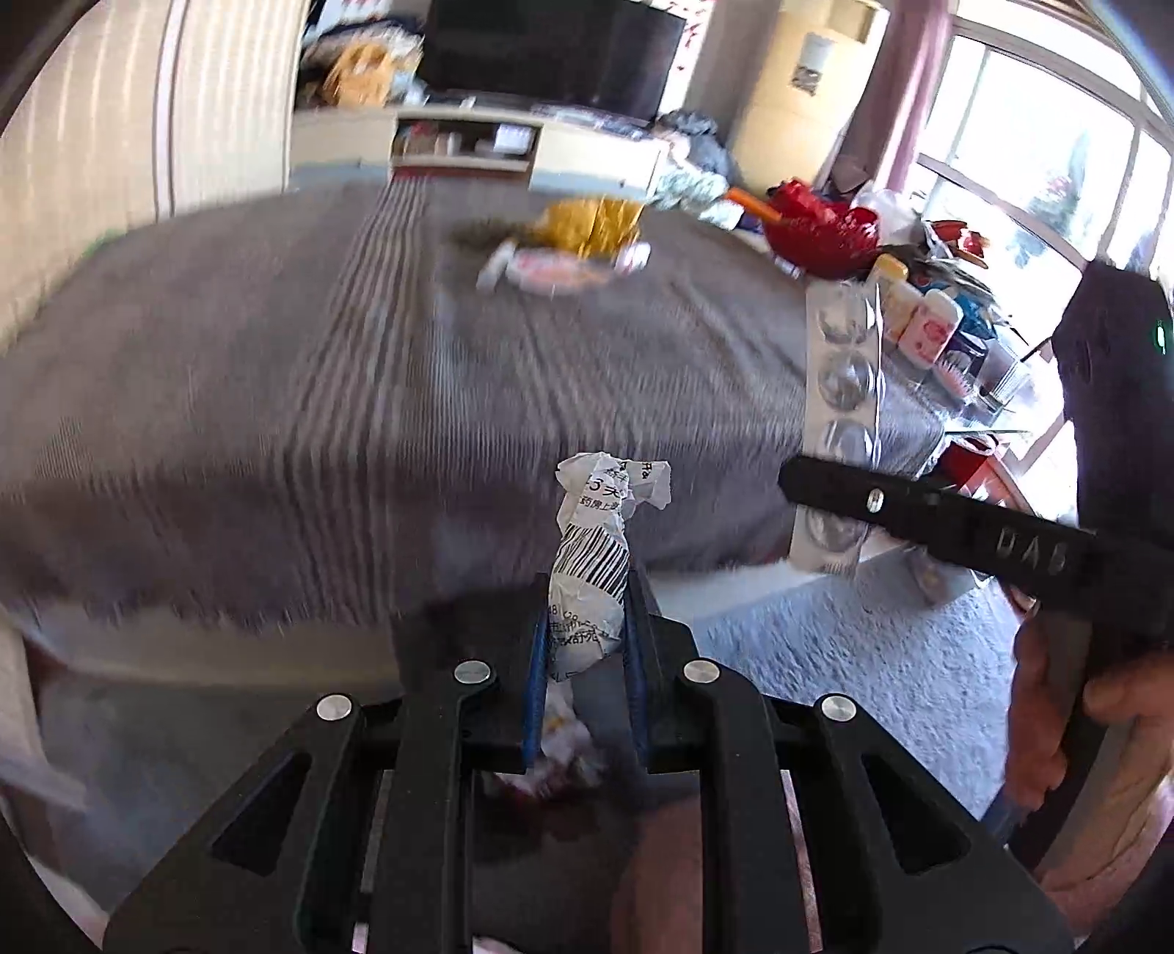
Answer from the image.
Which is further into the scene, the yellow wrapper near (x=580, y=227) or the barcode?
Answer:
It's the yellow wrapper.
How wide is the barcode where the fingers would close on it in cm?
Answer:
Something like 1.6cm.
